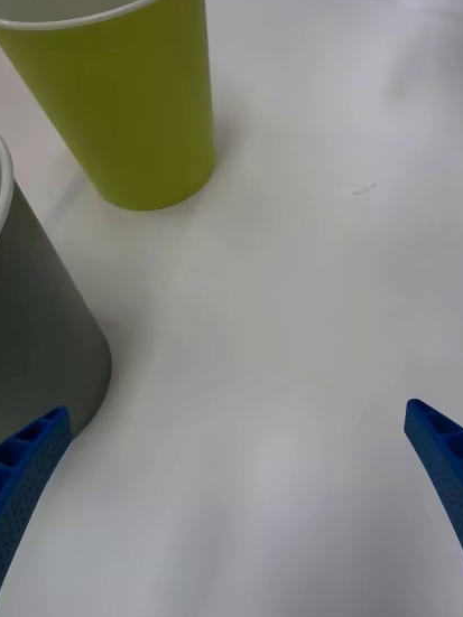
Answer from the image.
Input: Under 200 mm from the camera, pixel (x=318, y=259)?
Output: no
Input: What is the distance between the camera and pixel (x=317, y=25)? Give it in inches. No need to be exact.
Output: It's roughly 26 in from the lens.
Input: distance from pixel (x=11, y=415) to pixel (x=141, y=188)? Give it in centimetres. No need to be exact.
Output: Approximately 27 cm.
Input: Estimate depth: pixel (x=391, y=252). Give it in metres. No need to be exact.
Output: Roughly 0.45 m.
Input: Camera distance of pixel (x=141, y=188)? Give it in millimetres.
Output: I'd estimate 473 mm.
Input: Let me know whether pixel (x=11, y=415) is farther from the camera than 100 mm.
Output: yes
